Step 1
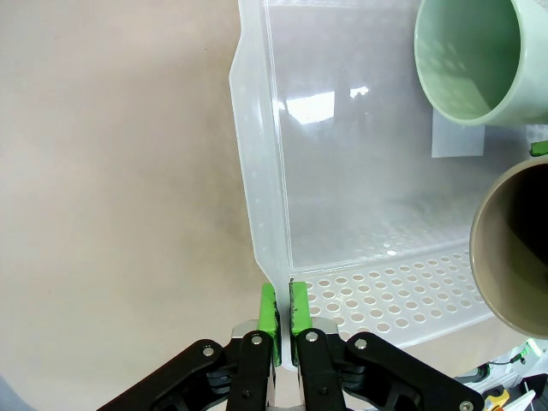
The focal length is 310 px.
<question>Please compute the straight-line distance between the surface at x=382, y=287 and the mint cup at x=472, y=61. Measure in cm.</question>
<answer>15.8 centimetres.</answer>
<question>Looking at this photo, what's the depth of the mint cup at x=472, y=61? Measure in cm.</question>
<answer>15.2 centimetres.</answer>
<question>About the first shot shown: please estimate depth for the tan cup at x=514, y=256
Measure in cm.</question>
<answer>14.1 centimetres.</answer>
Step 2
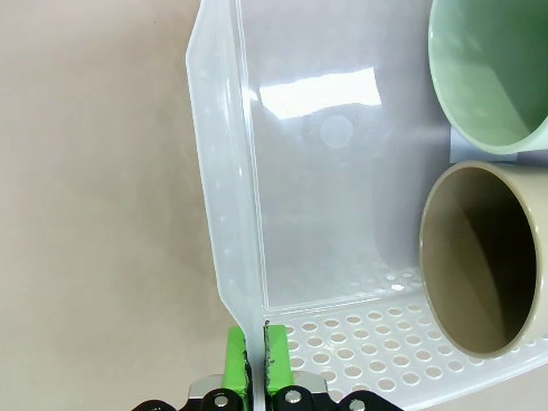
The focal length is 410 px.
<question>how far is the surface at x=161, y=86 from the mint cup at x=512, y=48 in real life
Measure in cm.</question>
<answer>16.0 centimetres.</answer>
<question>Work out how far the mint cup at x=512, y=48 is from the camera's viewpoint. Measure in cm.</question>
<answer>15.5 centimetres.</answer>
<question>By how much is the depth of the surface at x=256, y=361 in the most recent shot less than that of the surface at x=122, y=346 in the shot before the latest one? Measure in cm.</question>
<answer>10.1 centimetres.</answer>
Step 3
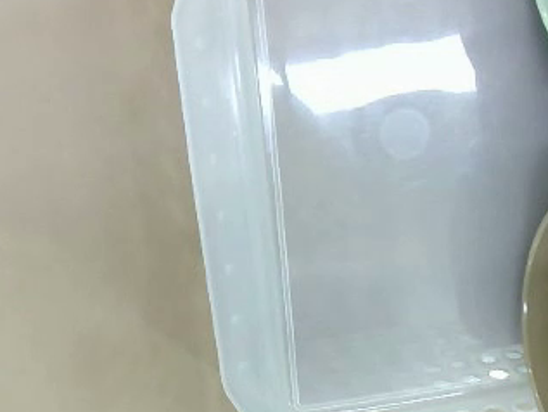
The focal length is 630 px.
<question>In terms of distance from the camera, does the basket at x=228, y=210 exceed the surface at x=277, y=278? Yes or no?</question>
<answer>No.</answer>
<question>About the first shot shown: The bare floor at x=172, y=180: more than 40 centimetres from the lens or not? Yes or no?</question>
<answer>No.</answer>
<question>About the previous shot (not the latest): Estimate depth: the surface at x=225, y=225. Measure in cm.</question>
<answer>10.8 centimetres.</answer>
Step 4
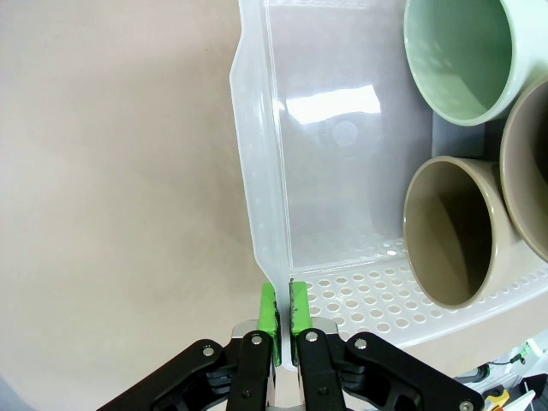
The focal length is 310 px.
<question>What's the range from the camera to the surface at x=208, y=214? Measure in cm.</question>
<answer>18.9 centimetres.</answer>
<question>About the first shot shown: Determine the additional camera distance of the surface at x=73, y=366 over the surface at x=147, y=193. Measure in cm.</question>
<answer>5.2 centimetres.</answer>
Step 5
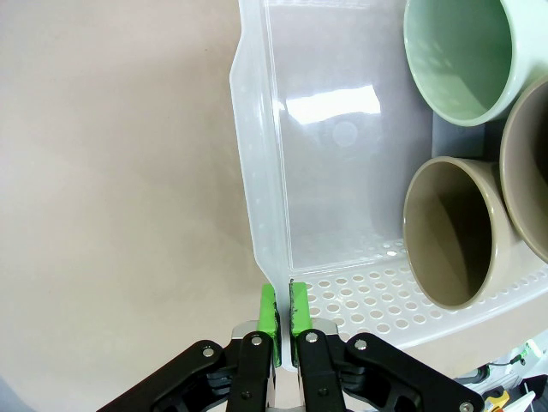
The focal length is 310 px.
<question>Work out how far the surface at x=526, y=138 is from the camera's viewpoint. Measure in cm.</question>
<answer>10.5 centimetres.</answer>
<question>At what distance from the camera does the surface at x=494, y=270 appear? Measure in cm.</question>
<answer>11.6 centimetres.</answer>
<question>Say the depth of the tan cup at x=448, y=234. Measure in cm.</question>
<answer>17.3 centimetres.</answer>
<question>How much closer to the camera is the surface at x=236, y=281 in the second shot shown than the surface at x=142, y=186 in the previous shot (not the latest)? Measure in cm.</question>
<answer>6.5 centimetres.</answer>
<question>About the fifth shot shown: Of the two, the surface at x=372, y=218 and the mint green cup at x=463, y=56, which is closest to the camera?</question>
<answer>The mint green cup at x=463, y=56.</answer>
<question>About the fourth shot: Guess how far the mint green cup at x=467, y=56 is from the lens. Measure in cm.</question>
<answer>13.8 centimetres.</answer>
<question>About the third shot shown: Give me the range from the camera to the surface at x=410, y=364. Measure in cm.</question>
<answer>20.2 centimetres.</answer>
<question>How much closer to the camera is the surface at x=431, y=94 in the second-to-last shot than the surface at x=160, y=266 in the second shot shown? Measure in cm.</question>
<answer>4.4 centimetres.</answer>
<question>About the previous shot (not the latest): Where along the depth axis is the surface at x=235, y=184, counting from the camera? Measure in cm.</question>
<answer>18.3 centimetres.</answer>
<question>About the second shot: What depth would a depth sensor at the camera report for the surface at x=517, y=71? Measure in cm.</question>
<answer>15.8 centimetres.</answer>
